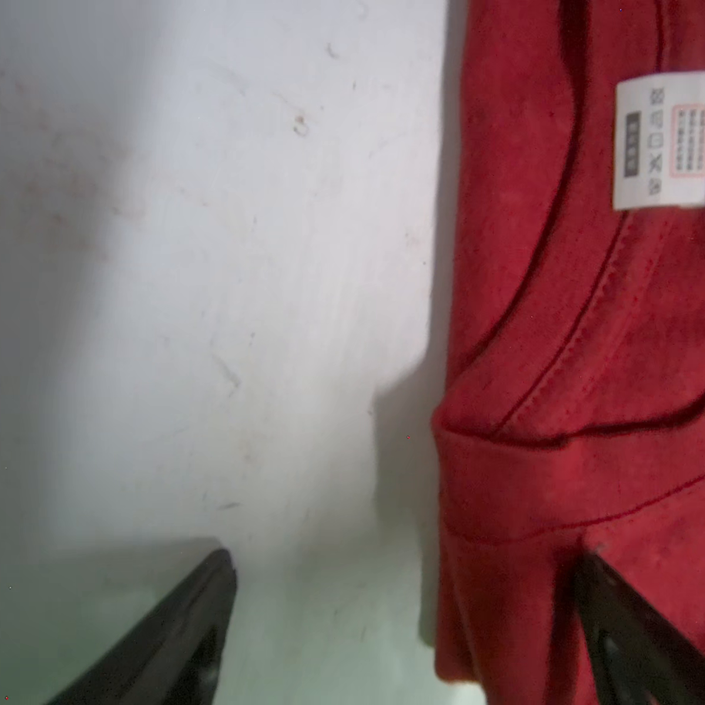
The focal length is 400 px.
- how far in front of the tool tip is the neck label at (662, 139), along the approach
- The approach depth from the fingertips to the neck label at (662, 139) is about 3.2 cm.
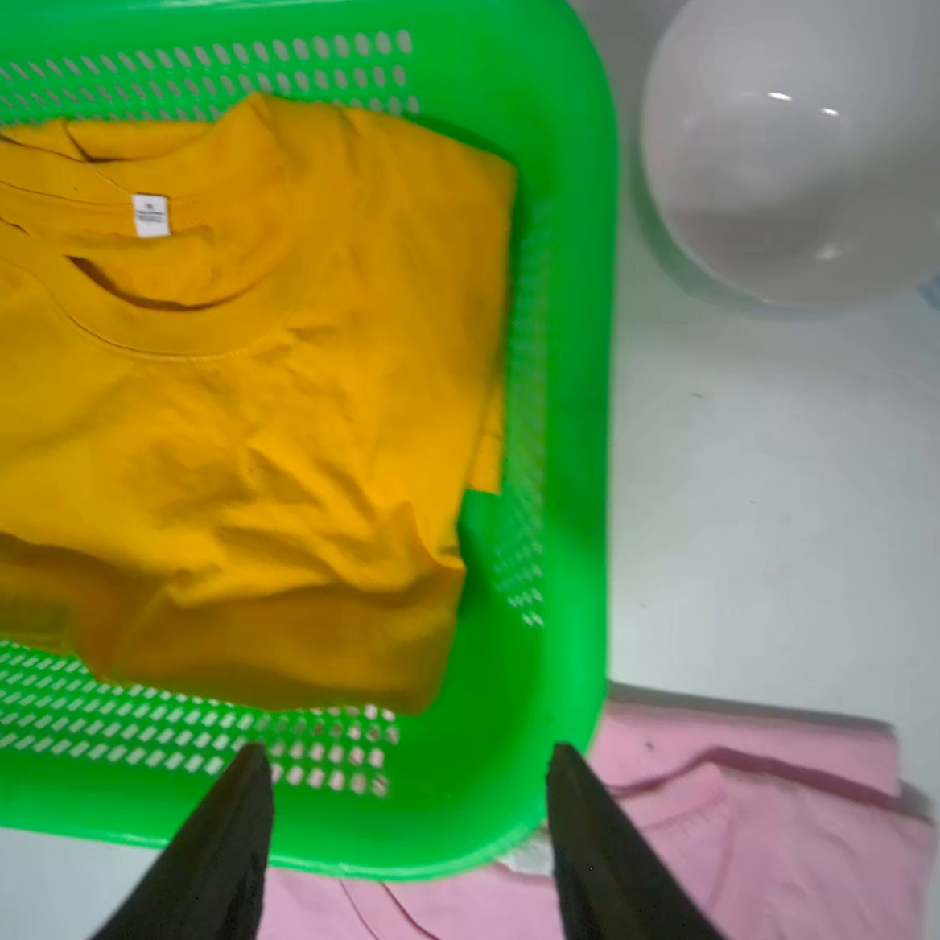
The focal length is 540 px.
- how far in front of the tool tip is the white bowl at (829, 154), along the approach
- The approach depth from the fingertips to the white bowl at (829, 154) is about 19.3 cm.
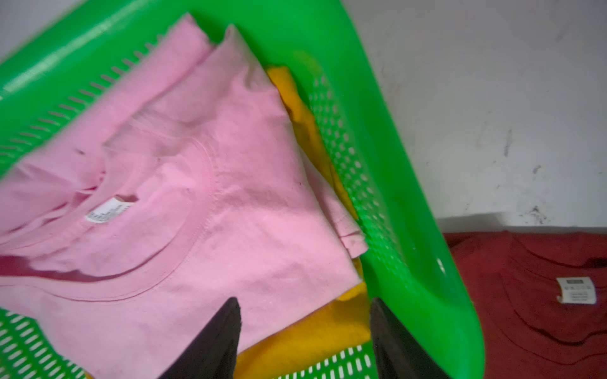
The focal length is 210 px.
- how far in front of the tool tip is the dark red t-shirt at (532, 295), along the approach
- The approach depth from the fingertips to the dark red t-shirt at (532, 295) is about 6.7 cm.
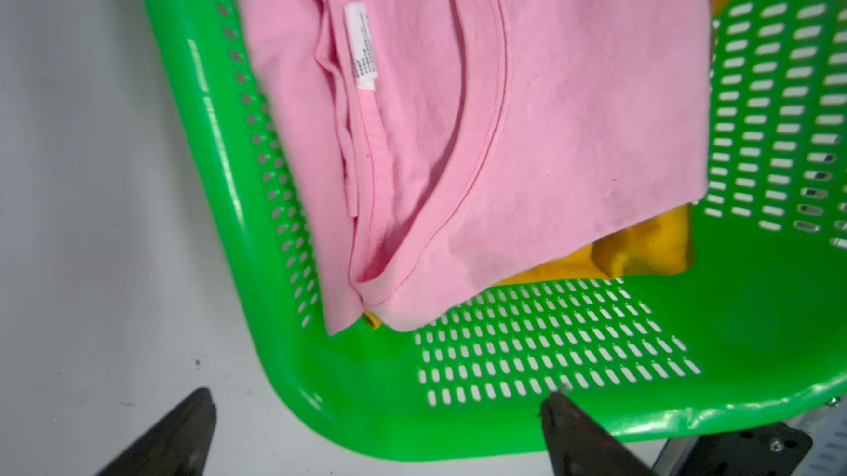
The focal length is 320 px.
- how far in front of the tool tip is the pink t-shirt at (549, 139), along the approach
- The approach depth from the fingertips to the pink t-shirt at (549, 139) is about 10.0 cm.
